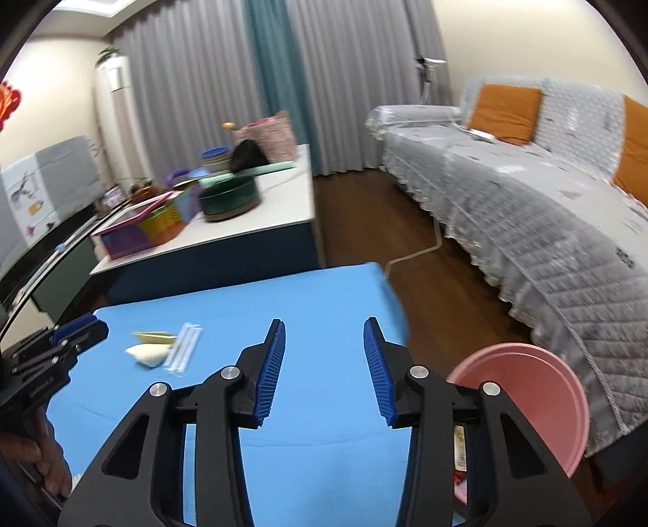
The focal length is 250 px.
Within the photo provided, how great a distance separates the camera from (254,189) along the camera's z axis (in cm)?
49.1

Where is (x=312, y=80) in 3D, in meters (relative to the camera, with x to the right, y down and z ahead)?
(-0.096, -1.543, 1.654)

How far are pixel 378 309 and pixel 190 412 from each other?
0.316 metres

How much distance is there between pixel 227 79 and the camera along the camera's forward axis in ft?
5.152

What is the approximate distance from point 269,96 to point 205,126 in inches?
24.90

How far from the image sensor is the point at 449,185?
819 mm

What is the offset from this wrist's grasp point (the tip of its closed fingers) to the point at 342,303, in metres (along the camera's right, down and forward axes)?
(0.027, 0.020, 0.244)

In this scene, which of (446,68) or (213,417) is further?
(446,68)

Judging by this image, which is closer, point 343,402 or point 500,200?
point 343,402

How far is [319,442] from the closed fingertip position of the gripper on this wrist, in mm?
162

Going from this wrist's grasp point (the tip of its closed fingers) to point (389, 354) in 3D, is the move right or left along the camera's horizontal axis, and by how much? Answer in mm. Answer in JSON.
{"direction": "right", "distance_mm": 24}

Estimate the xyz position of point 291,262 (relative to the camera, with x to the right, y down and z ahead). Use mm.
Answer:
(-59, -6, 447)

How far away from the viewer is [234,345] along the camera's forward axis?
331 mm

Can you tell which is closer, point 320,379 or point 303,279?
point 320,379

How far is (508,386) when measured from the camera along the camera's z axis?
286mm

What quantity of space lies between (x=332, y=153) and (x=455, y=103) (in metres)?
1.267

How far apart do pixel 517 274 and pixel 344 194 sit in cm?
133.9

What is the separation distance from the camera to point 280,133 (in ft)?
2.693

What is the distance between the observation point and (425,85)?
1608 mm

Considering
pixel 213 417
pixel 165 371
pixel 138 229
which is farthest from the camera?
pixel 138 229

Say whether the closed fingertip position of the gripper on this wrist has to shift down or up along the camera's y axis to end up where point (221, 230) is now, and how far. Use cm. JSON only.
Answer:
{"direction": "up", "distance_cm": 10.3}

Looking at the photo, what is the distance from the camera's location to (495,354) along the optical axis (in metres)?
0.281

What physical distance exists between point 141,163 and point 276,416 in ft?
7.141

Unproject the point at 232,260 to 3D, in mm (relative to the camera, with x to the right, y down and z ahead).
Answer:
(-167, -11, 434)

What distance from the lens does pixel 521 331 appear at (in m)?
0.557

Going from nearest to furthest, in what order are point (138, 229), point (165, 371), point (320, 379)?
point (320, 379)
point (165, 371)
point (138, 229)

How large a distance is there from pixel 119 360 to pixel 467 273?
1.054 metres
